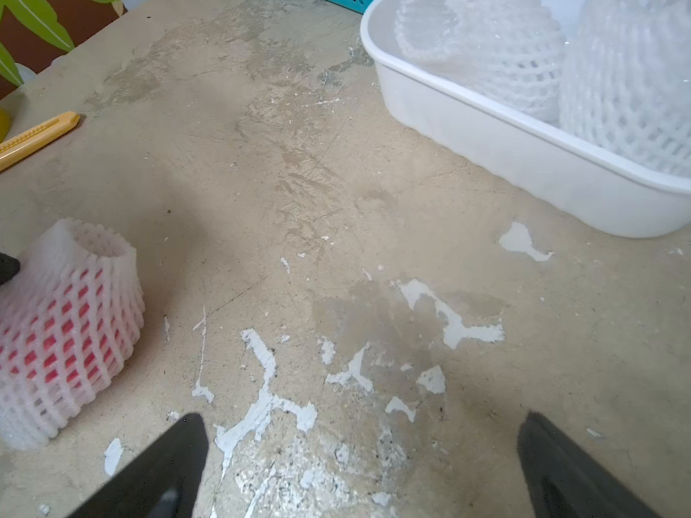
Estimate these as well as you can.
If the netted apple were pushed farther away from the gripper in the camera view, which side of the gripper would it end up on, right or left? left
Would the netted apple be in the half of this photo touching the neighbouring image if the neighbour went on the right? no
